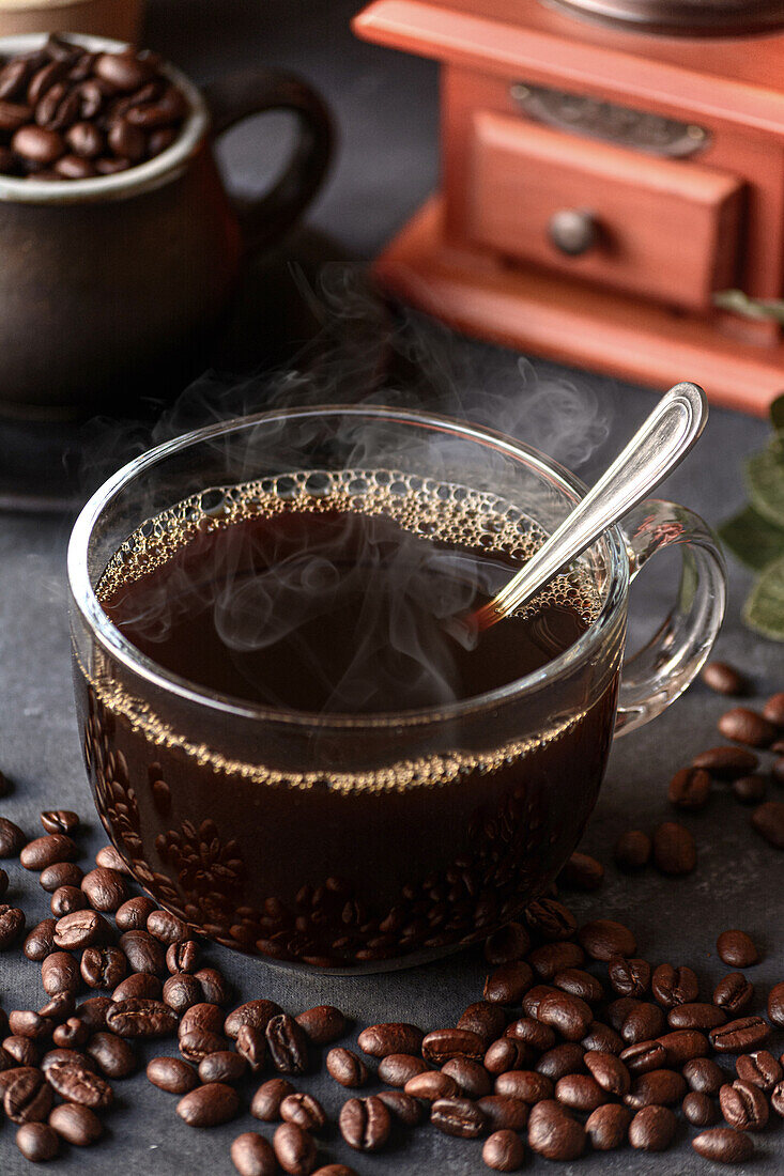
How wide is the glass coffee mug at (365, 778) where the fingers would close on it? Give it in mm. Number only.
93
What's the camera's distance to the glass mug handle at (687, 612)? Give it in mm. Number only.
416
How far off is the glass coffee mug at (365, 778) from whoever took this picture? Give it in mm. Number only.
350
